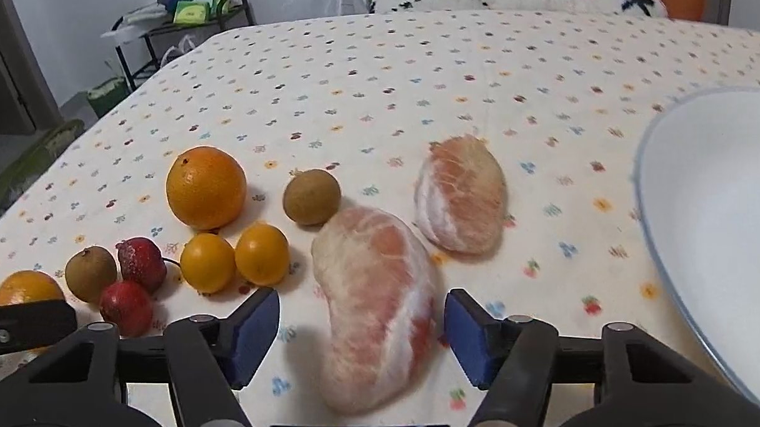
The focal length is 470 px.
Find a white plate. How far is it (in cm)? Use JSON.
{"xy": [740, 175], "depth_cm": 17.2}
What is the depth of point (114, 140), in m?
0.33
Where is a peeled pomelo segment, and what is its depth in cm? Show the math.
Position in the image: (372, 271)
Endpoints: (329, 312), (432, 305)
Apparent size = sqrt((432 - 329)^2 + (312 - 305)^2) = 103 px
Physical size ≈ 3.7 cm
Depth = focal length * physical size / apparent size = 470 * 3.7 / 103 = 16.9 cm
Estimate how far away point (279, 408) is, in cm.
14.7
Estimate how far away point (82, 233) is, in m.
0.24
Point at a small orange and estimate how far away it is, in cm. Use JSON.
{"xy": [206, 181], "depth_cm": 21.2}
